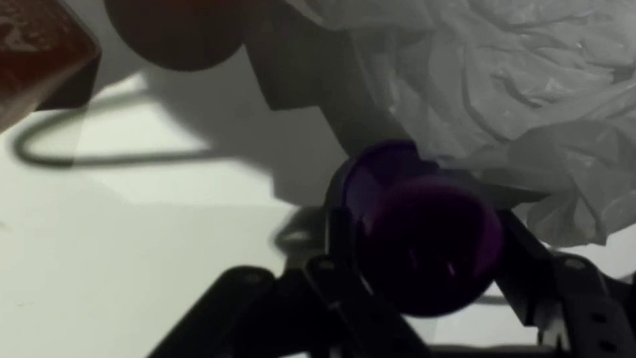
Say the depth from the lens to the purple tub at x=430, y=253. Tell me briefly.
The depth of the purple tub at x=430, y=253 is 0.152 metres.
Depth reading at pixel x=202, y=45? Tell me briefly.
Looking through the camera, pixel x=202, y=45 is about 0.181 metres away.
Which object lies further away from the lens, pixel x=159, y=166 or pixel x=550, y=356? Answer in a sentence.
Of pixel x=159, y=166 and pixel x=550, y=356, the more distant from the viewpoint is pixel x=159, y=166.
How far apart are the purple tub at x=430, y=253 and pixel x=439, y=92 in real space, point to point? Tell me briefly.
Straight-line distance, the purple tub at x=430, y=253 to pixel x=439, y=92: 0.061 metres.
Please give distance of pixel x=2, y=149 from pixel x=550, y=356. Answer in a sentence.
The segment joining pixel x=2, y=149 and pixel x=550, y=356 has a length of 0.197 metres.
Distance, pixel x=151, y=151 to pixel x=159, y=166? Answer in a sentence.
The actual distance between pixel x=151, y=151 and pixel x=159, y=166 is close to 0.007 metres.
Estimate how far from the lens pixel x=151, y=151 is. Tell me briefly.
The depth of pixel x=151, y=151 is 0.195 metres.
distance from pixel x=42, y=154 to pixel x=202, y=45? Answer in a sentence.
The real-world distance between pixel x=42, y=154 and pixel x=202, y=45 is approximately 0.076 metres.
